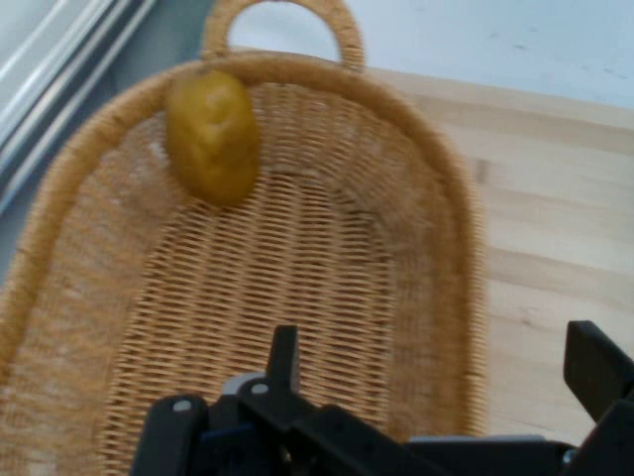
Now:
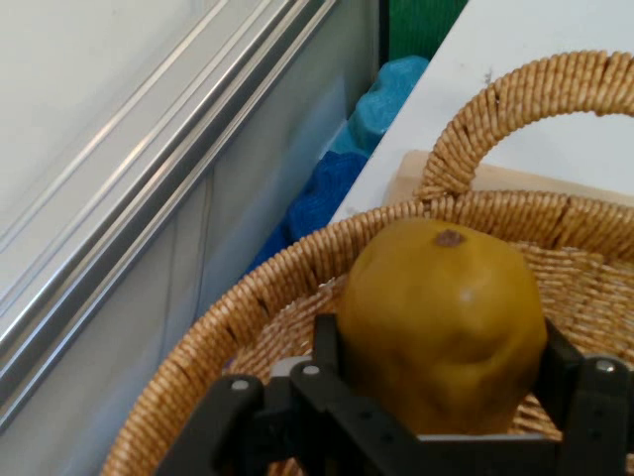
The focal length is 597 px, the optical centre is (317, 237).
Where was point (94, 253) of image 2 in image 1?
[24, 131]
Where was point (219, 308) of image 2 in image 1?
[93, 120]
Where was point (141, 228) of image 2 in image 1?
[56, 116]
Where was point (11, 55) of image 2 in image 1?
out of view
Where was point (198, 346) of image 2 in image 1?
[82, 139]
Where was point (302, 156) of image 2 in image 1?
hidden
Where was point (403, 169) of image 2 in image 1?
hidden
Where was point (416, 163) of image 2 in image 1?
hidden
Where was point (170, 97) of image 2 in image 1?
[70, 23]
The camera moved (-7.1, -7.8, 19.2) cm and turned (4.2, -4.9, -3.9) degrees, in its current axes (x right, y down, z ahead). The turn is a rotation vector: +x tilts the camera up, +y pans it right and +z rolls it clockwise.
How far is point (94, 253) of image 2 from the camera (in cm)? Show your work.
In image 1: (24, 131)
Lens distortion: small
Corrected for the turn = (24, 131) rotated by (-4.2, 4.9, 3.9) degrees = (94, 162)
Disparity in y = 162 - 253 = -91 px
Pixels from centre = 162 - 237 = -75 px
Depth = (focal length * move down - pixels from centre * move ahead) / disparity = (597 * (-7.8) - (-75) * 19.2) / (-91) = (-4656.6 - (-1440)) / (-91) = -3216.6 / (-91) = 35.3 cm
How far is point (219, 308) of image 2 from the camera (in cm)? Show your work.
In image 1: (93, 120)
Lens distortion: small
Corrected for the turn = (93, 120) rotated by (-4.2, 4.9, 3.9) degrees = (158, 155)
Disparity in y = 155 - 308 = -153 px
Pixels from centre = 155 - 237 = -82 px
Depth = (focal length * move down - pixels from centre * move ahead) / disparity = (597 * (-7.8) - (-82) * 19.2) / (-153) = (-4656.6 - (-1574.4)) / (-153) = -3082.2 / (-153) = 20.1 cm
